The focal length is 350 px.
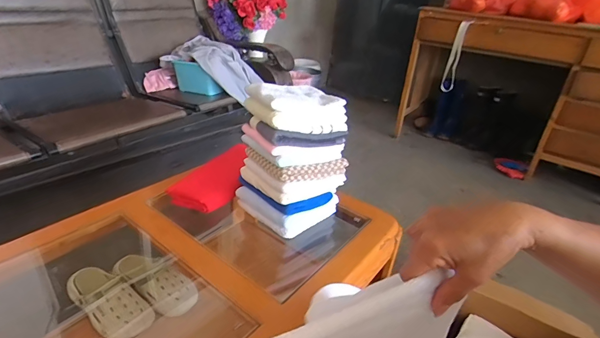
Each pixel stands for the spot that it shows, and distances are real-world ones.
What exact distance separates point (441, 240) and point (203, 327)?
78.1 centimetres

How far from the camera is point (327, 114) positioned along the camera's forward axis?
0.743m

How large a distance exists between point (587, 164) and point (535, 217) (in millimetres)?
1821

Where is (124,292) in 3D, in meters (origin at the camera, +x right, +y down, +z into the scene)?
(-0.456, 0.320, 0.897)

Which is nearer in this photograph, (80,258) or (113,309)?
(113,309)

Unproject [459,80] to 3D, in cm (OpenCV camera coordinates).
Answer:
(101.3, -56.4, 222.6)

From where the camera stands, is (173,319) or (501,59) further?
(501,59)

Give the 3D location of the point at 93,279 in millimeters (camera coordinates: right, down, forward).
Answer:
(-555, 295, 927)

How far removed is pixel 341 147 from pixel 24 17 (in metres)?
1.515

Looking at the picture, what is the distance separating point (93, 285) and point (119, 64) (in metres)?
1.196

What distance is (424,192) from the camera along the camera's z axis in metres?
1.808

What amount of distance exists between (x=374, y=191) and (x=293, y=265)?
3.718 feet

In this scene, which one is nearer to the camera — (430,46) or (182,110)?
(182,110)

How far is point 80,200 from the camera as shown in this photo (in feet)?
4.755

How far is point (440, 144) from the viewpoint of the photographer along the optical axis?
225.2 centimetres

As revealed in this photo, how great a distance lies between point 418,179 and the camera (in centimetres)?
176.8

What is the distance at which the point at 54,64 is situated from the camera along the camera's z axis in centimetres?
149.2

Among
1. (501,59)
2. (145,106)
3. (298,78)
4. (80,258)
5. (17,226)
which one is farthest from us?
(298,78)

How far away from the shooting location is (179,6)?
199.4 centimetres

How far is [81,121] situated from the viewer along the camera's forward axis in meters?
1.473

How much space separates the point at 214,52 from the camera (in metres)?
1.708

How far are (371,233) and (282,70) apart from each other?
136.1 centimetres

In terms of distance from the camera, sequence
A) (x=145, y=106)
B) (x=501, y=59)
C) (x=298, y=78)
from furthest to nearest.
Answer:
(x=298, y=78), (x=501, y=59), (x=145, y=106)
